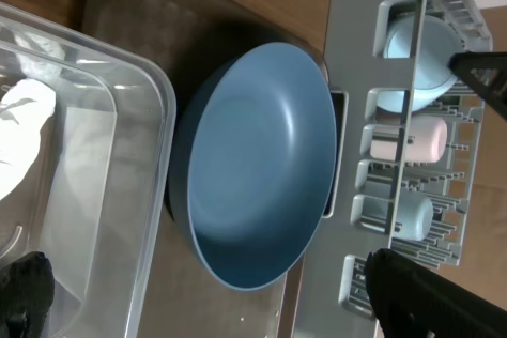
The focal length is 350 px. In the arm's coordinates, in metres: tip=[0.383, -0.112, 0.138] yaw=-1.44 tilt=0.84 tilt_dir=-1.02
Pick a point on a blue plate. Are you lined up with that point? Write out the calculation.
Blue plate: pixel (252, 167)
Going straight down, the gripper lands at: (25, 179)
Offset right in the image ≈ 0.205 m
Offset up in the image ≈ -0.022 m (as if seen from straight overhead; perspective puts the point's pixel above the landing spot)
Image right, in the arm's axes = (cos(yaw), sin(yaw)) = (cos(-1.44), sin(-1.44)) = (0.130, -0.991)
Image up, in the arm's axes = (-sin(yaw), cos(yaw)) = (0.991, 0.130)
Move = offset right × image right + offset up × image up = 0.205 × (0.130, -0.991) + (-0.022) × (0.991, 0.130) = (0.005, -0.206) m
Goal = tip + move = (0.383, -0.112) + (0.005, -0.206) = (0.388, -0.318) m
Distance to move = √(0.005² + (-0.206)²) = 0.206 m
Lined up (within 0.02 m)? 0.206 ≥ 0.02, so no
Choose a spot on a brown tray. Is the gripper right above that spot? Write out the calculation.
Brown tray: pixel (155, 13)
Going straight down, the gripper lands at: (25, 179)
Offset right in the image ≈ 0.092 m
Offset up in the image ≈ 0.104 m
Image right, in the arm's axes = (cos(yaw), sin(yaw)) = (cos(-1.44), sin(-1.44)) = (0.130, -0.991)
Image up, in the arm's axes = (-sin(yaw), cos(yaw)) = (0.991, 0.130)
Move = offset right × image right + offset up × image up = 0.092 × (0.130, -0.991) + 0.104 × (0.991, 0.130) = (0.115, -0.078) m
Goal = tip + move = (0.383, -0.112) + (0.115, -0.078) = (0.498, -0.190) m
Distance to move = √(0.115² + (-0.078)²) = 0.139 m
Lined up (within 0.02 m)? 0.139 ≥ 0.02, so no
